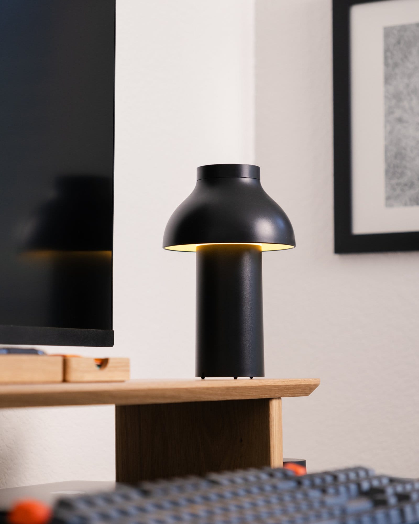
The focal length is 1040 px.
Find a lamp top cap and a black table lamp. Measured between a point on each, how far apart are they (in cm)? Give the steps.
Lamp top cap: pixel (228, 171), depth: about 115.5 cm
Black table lamp: pixel (229, 263), depth: about 111.0 cm
Difference across the image: about 10.1 cm
Depth difference = 115.5 - 111.0 = 4.5 cm
Straight-line distance = sqrt(difference across the image^2 + depth difference^2) = sqrt(10.1^2 + 4.5^2) = 11.1 cm
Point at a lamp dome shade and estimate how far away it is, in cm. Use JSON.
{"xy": [229, 212], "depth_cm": 110.3}
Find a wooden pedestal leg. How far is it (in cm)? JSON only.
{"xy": [197, 437], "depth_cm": 107.7}
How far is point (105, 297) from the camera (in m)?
1.05
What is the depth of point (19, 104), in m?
0.98
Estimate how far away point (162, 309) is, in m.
1.50
